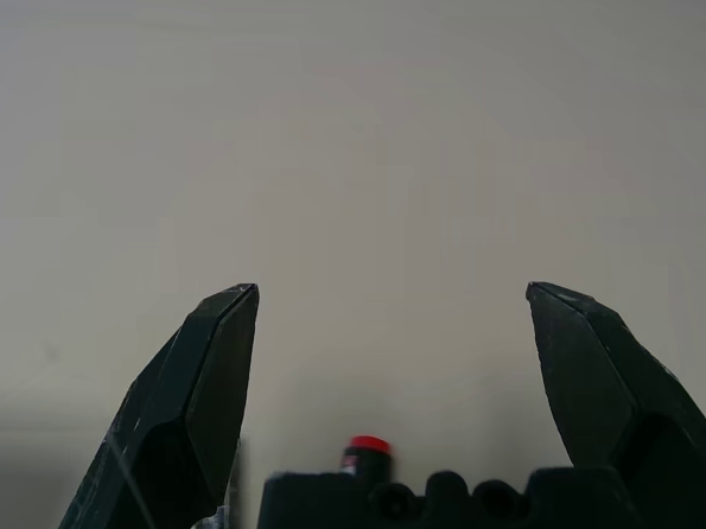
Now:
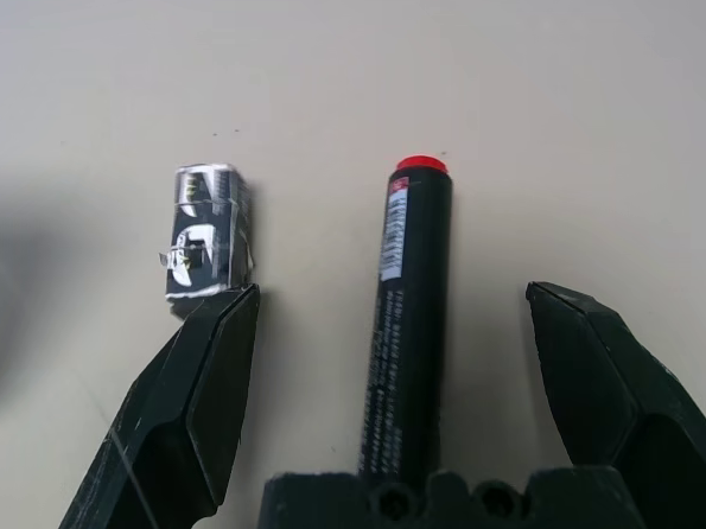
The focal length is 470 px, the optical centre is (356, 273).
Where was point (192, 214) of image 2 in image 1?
hidden
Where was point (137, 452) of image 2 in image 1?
on the gripper
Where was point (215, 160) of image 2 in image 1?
hidden
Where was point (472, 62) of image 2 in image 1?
[431, 344]
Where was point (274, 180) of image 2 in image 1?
[263, 440]
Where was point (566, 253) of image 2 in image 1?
out of view
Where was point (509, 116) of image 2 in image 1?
[454, 397]
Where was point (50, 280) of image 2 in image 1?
hidden
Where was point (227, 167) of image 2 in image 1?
hidden
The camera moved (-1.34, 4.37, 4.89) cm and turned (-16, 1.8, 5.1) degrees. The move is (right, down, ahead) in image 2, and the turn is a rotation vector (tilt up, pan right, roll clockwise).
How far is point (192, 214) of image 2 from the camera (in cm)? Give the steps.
In image 1: hidden, so can't triangulate
Depth by eye ≈ 12.2 cm
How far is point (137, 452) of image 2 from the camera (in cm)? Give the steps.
In image 1: it moves with the camera, so can't triangulate
Depth by eye ≈ 6.8 cm
